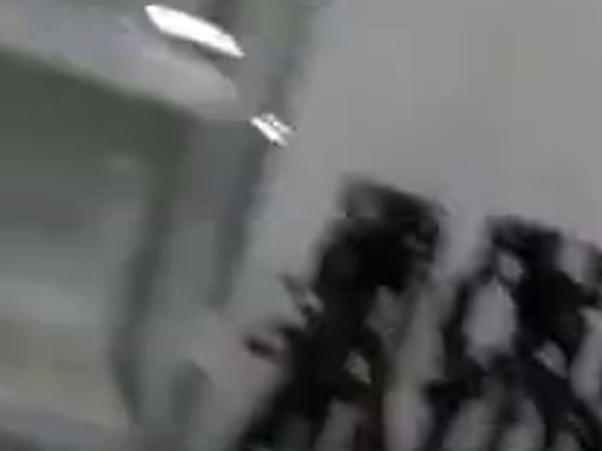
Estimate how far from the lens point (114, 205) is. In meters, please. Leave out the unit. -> 1.35
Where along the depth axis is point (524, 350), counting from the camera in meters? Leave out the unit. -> 1.31
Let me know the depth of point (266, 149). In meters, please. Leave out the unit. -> 0.90
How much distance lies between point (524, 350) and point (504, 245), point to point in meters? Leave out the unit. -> 0.16
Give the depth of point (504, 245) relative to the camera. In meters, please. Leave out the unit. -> 1.25
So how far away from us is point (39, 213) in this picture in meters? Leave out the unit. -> 1.32
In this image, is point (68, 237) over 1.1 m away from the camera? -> yes
